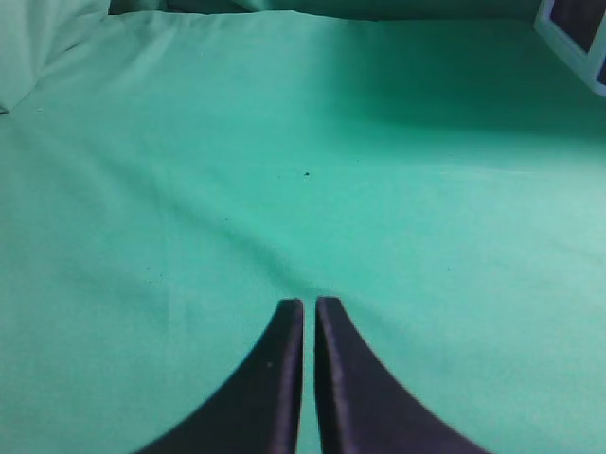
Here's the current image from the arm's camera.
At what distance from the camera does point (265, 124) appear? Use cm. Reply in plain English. It's roughly 44.5 cm from the lens.
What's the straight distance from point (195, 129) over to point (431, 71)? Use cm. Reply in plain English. 28.3 cm
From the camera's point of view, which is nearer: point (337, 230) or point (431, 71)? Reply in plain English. Looks like point (337, 230).
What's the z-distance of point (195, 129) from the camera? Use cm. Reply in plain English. Somewhere near 43.6 cm.
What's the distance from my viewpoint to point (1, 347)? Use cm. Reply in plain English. 25.9 cm from the camera.
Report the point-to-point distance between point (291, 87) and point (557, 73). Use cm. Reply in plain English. roughly 30.8 cm
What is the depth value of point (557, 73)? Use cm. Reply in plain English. About 54.1 cm.
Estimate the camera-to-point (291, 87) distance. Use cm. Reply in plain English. Depth: 50.4 cm.
